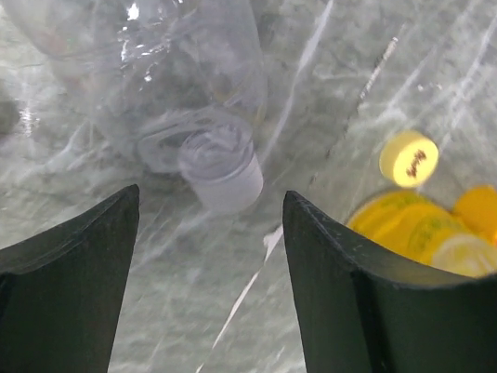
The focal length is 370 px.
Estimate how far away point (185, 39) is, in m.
0.146
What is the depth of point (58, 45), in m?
0.135
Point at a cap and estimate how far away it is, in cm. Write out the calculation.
Pixel: (409, 158)
Edges: (394, 181), (424, 135)
Span in pixels = √((424 − 394)² + (181 − 135)²) = 55 px
True span ≈ 2.9 cm
Distance from the camera = focal length × true span ÷ span in pixels = 370 × 2.9 ÷ 55 = 19.5 cm
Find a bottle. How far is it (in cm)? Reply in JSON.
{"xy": [137, 12], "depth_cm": 13.7}
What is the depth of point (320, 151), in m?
0.189
